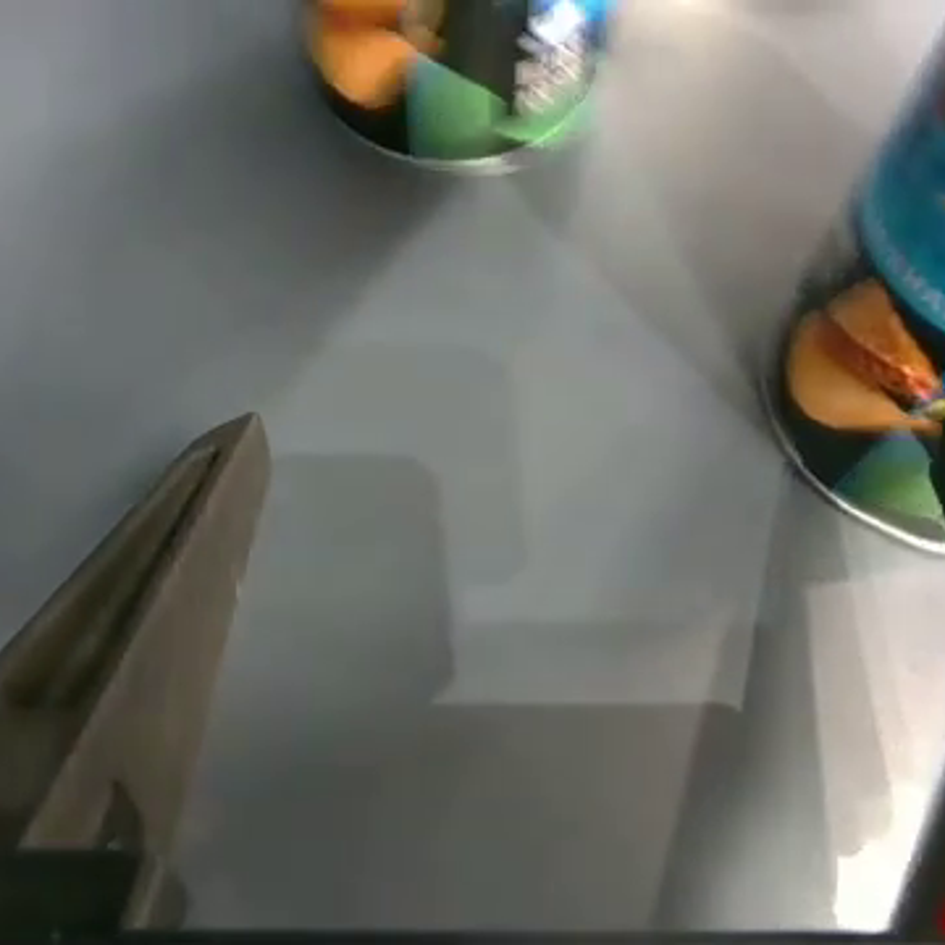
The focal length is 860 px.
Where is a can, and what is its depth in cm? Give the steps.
Pixel: (452, 77)
Endpoints: (321, 84), (591, 84)
Span in pixels = 591 − 321 = 270 px
Real span ≈ 5.6 cm
Depth = focal length × real span ÷ span in pixels = 860 × 5.6 ÷ 270 = 17.8 cm
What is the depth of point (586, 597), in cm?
14.5
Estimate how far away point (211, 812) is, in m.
0.131
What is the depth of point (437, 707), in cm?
13.7
